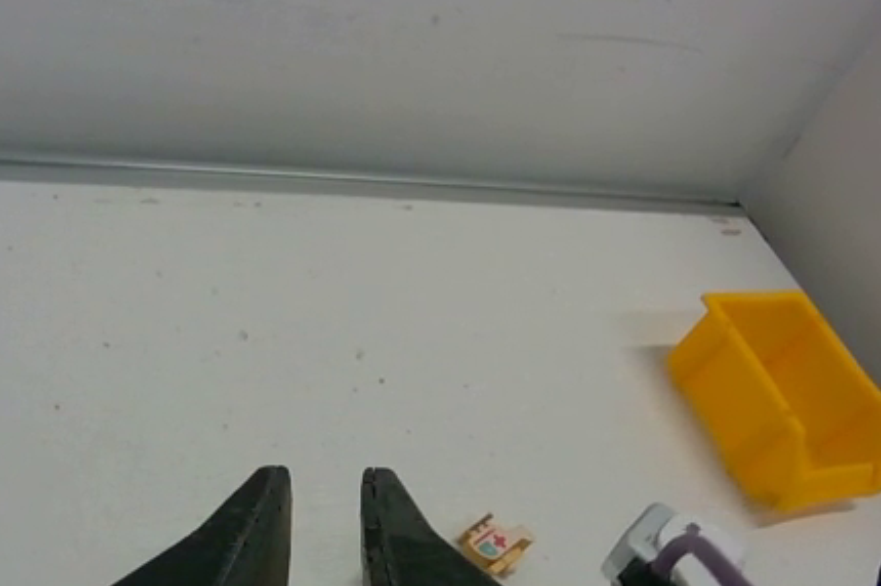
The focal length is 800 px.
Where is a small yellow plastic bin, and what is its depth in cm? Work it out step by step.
Pixel: (746, 361)
Endpoints: (705, 304), (855, 496)
Size in the image = √((855 - 705)² + (496 - 304)²) = 244 px
True size ≈ 18.7 cm
Distance = focal length · true size / size in the image = 800 · 18.7 / 244 = 61.3 cm
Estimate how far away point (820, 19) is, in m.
0.75
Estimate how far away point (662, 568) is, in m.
0.32
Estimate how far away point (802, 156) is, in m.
0.86
